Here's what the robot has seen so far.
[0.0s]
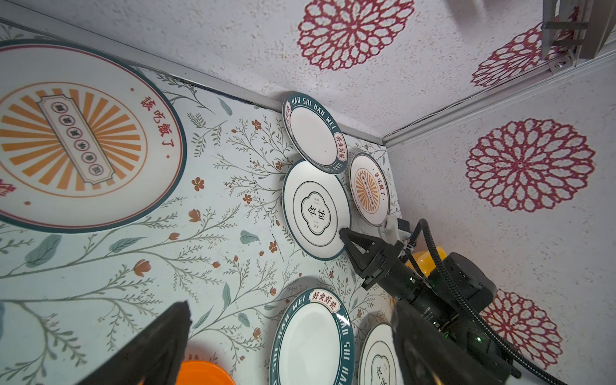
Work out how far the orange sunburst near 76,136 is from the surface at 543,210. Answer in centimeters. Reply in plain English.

They're about 85.5cm apart.

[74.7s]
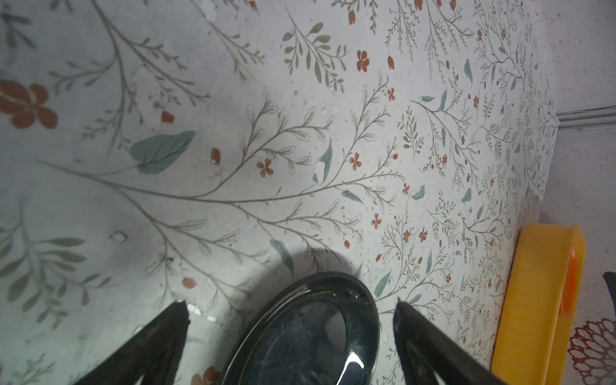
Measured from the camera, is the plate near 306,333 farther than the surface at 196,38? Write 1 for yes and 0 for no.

1

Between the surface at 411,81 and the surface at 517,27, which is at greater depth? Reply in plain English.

The surface at 517,27 lies farther out.

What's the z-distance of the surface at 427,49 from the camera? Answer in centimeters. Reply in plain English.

Approximately 23.0cm.

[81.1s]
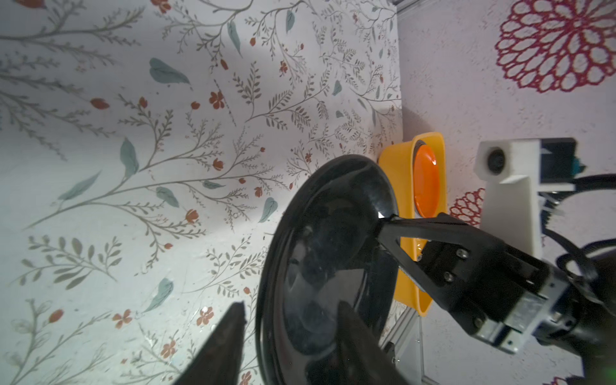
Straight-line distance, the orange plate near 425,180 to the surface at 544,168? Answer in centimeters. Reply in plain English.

Roughly 39.1cm in a straight line.

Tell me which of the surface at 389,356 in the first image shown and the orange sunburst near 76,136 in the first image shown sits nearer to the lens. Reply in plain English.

The orange sunburst near 76,136 in the first image shown.

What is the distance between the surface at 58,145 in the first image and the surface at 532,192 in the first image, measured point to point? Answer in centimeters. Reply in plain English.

approx 85.5cm

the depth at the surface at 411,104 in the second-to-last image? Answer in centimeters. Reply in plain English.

About 22.3cm from the camera.

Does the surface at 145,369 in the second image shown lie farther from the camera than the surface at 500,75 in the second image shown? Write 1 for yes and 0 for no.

0

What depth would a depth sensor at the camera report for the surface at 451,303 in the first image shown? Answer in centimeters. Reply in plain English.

31.2cm.

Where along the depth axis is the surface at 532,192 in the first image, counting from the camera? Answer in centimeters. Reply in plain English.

Depth: 50.8cm.

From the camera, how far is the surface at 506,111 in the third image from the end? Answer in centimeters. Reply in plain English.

Depth: 54.2cm.

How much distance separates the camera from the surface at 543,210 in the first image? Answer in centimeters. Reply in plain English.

Somewhere near 49.5cm.

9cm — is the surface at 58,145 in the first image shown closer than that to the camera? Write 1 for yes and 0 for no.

0

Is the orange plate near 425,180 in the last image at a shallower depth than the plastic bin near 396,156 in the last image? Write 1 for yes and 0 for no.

0

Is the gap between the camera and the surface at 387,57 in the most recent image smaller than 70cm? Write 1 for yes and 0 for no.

1

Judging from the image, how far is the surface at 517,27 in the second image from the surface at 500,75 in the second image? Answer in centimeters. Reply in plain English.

Just about 9.8cm.

